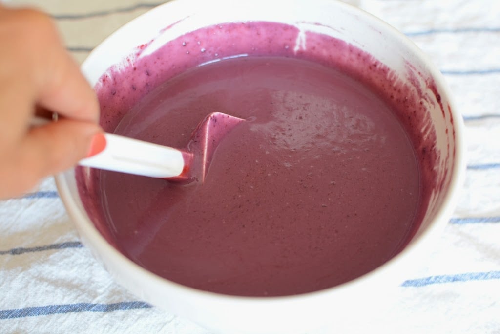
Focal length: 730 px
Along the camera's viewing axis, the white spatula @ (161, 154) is 43.5 centimetres out.
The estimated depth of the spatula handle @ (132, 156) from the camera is 41.0 centimetres.
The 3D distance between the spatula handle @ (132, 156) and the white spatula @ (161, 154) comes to 2.8 centimetres.
